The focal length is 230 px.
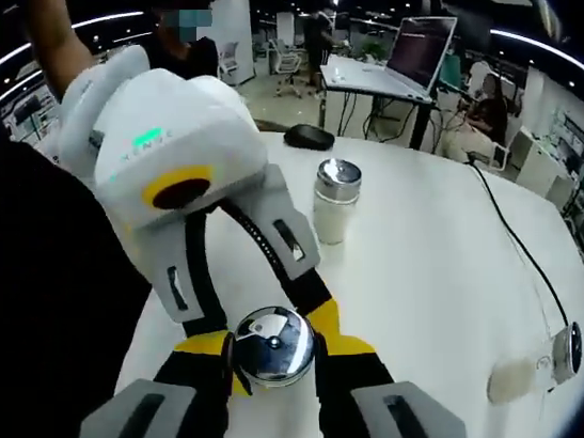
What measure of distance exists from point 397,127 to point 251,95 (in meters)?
2.470

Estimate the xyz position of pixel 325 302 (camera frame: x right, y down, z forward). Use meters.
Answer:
(0.020, 0.049, 0.125)

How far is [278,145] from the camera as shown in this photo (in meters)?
0.435

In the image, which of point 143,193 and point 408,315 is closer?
point 143,193

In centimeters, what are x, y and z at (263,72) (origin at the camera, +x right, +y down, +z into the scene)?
(-62.3, -363.1, 466.5)

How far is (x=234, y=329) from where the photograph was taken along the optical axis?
18.8cm

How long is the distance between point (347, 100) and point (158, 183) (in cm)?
190.0

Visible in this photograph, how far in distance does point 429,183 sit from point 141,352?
50.5 centimetres

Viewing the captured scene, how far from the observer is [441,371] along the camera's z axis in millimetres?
151

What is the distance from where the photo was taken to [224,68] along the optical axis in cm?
307.3

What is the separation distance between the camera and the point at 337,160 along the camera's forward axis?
226 mm

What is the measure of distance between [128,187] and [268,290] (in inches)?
7.38

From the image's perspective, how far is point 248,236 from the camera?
269 millimetres

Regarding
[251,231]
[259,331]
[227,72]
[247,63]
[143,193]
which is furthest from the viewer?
[247,63]

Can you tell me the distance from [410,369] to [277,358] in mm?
155

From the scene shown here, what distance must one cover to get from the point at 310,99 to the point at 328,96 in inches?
65.00

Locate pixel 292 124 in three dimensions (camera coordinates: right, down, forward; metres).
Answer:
(0.015, -1.073, 2.402)

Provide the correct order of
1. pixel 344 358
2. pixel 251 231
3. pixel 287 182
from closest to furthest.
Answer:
pixel 344 358 → pixel 251 231 → pixel 287 182

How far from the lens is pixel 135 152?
0.050 metres

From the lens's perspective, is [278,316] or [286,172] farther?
[286,172]

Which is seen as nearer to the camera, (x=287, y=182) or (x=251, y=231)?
(x=251, y=231)

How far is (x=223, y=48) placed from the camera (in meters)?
2.799

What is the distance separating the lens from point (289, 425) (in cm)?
12.6
